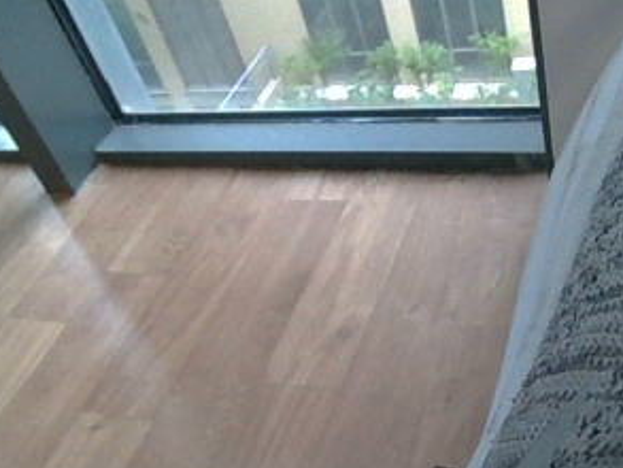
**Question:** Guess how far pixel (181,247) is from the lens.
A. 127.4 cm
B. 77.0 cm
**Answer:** A. 127.4 cm

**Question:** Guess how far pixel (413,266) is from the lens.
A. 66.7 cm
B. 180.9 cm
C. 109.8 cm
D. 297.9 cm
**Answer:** C. 109.8 cm

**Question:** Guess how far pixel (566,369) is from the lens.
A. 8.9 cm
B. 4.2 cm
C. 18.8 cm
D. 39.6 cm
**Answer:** A. 8.9 cm

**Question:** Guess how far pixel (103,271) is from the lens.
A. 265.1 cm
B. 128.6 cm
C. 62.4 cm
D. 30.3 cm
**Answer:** B. 128.6 cm

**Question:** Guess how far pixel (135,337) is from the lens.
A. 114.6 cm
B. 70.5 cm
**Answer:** A. 114.6 cm

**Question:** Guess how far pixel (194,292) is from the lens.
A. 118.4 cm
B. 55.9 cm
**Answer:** A. 118.4 cm

